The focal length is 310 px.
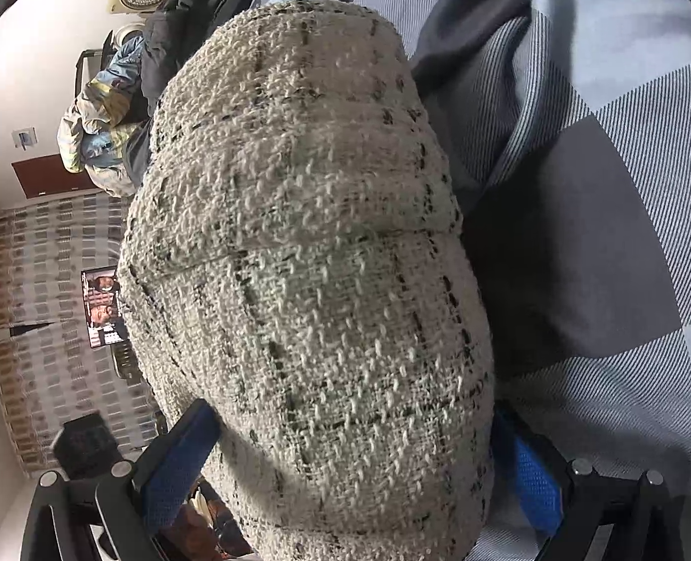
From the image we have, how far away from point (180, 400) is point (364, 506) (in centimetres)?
6.8

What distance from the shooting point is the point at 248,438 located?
70 millimetres

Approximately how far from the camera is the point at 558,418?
8.7 centimetres

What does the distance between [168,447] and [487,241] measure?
0.395ft

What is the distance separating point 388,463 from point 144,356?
8.5 centimetres

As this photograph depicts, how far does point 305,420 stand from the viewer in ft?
0.20

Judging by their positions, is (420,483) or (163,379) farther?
(163,379)

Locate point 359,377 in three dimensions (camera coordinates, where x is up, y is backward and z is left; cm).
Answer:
(-2.0, -6.1, -0.3)

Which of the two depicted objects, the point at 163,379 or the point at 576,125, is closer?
the point at 576,125

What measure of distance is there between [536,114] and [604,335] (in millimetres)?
74

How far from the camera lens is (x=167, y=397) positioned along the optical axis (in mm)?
89

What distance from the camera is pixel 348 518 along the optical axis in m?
0.06

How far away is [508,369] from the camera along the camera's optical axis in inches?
3.97

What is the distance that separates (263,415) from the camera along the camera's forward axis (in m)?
0.07

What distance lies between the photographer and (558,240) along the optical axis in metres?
0.08

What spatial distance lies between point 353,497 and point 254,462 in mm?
29

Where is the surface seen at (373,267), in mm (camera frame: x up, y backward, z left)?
(3, -62, -6)

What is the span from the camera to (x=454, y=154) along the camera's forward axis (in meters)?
0.10

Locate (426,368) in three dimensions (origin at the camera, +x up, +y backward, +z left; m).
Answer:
(-0.018, -0.062, -0.017)
